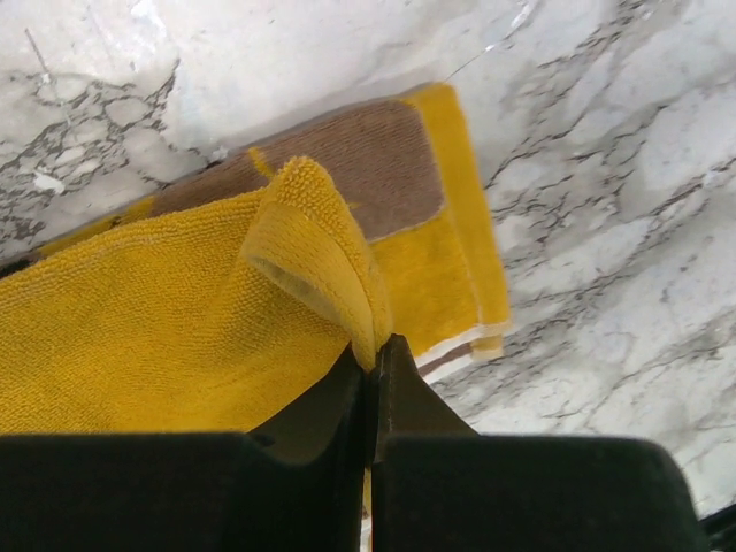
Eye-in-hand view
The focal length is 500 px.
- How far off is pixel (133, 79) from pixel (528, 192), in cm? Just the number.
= 15.5
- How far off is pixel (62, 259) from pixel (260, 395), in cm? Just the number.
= 7.9
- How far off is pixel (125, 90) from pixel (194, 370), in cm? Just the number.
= 9.6
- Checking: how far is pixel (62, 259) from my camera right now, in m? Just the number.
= 0.158
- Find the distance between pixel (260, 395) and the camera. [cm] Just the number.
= 18.8
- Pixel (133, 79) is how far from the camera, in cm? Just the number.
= 16.2
